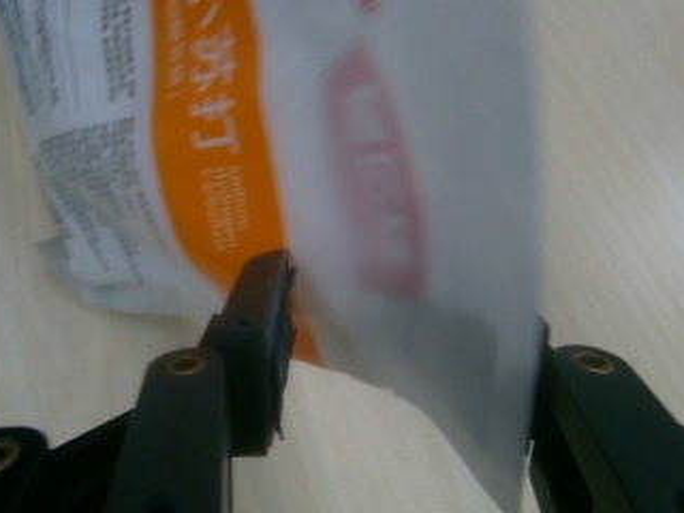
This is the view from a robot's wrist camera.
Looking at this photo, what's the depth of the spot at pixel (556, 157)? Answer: I'd estimate 10 inches.
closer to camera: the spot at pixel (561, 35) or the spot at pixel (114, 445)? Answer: The spot at pixel (114, 445), it seems.
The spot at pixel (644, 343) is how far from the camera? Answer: It's roughly 9 inches from the lens.
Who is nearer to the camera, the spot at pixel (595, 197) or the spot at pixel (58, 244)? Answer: It looks like the spot at pixel (58, 244) is nearer.
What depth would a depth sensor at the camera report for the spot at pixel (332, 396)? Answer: 8 inches, roughly.
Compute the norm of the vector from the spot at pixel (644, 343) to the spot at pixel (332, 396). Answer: About 6 inches, straight-line.
